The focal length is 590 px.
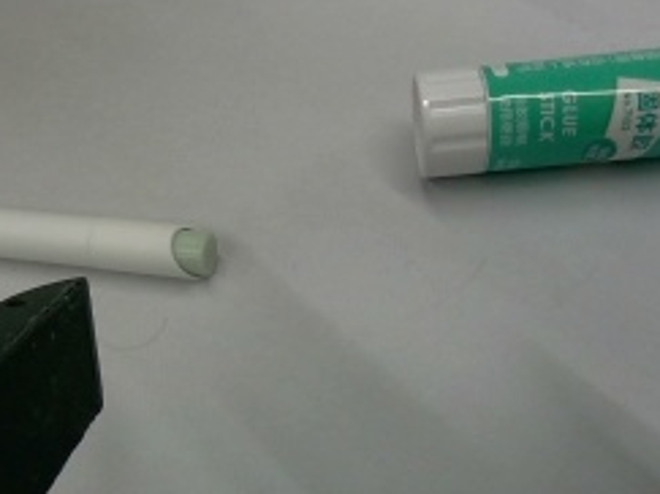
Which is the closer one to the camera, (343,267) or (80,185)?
(343,267)

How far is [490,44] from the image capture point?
0.172 m

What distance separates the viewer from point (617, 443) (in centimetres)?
11.3

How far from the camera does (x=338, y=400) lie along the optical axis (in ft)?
0.405

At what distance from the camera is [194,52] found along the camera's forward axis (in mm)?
183

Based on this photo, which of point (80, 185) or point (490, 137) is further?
point (80, 185)

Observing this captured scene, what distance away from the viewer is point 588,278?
5.19 inches

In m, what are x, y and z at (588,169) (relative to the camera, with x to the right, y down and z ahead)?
(0.064, -0.019, 0.147)

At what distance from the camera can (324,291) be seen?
0.136 meters

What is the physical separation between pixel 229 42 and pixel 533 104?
0.099 metres

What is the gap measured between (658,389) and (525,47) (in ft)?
0.333

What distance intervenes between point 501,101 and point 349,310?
0.187ft

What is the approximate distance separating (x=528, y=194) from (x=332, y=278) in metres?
0.053

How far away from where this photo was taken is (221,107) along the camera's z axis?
17.0 cm

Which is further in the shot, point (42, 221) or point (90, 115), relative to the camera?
point (90, 115)

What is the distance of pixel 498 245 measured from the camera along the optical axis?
0.138m

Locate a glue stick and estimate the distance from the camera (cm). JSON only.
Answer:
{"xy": [645, 101], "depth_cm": 12.7}

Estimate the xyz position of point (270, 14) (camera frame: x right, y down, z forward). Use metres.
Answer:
(-0.019, -0.074, 0.189)
